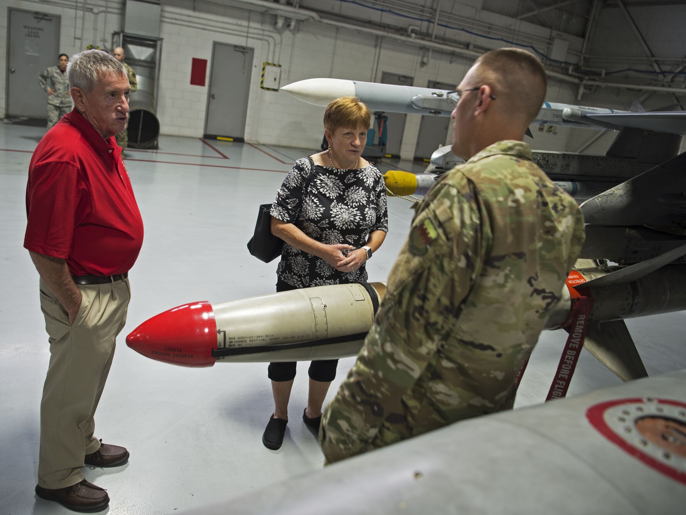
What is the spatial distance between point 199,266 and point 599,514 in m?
4.38

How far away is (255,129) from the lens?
1452 cm

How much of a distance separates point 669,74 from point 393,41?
8243 mm

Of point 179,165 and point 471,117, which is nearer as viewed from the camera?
point 471,117

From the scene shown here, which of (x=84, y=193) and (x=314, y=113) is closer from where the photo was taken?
(x=84, y=193)

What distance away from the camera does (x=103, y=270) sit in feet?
6.70

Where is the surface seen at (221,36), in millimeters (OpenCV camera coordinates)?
(-3116, -5673, 13208)

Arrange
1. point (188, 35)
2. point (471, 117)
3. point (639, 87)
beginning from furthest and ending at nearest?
point (639, 87)
point (188, 35)
point (471, 117)

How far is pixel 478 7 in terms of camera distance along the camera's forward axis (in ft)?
50.5

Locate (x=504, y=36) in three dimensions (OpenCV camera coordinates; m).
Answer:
(5.07, -6.91, 15.99)

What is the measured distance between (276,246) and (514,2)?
53.8ft

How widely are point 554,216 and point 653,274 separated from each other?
2.62 meters

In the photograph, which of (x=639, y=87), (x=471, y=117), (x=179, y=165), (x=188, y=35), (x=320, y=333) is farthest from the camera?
(x=639, y=87)

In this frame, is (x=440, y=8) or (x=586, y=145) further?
(x=586, y=145)

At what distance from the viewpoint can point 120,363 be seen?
10.8 feet

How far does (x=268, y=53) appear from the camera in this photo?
13.8 m

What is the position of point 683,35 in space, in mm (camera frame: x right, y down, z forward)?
(9807, -6386, 14643)

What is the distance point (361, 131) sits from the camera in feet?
8.15

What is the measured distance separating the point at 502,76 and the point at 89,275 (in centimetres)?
167

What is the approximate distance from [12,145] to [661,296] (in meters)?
10.1

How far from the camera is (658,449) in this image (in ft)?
3.53

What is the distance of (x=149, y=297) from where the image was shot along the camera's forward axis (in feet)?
13.6

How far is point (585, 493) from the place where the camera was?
970 millimetres
